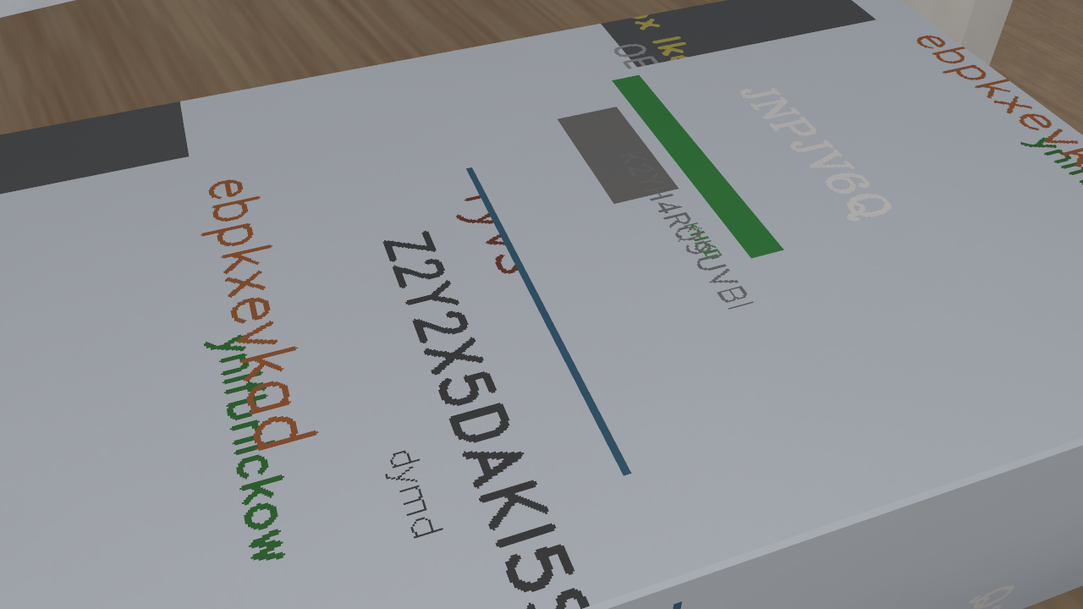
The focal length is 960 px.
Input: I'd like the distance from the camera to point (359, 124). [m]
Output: 0.210
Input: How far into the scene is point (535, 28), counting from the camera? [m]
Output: 0.366
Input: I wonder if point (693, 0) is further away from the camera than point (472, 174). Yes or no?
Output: yes
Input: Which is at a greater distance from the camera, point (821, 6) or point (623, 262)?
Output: point (821, 6)
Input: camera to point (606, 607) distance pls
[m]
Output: 0.128
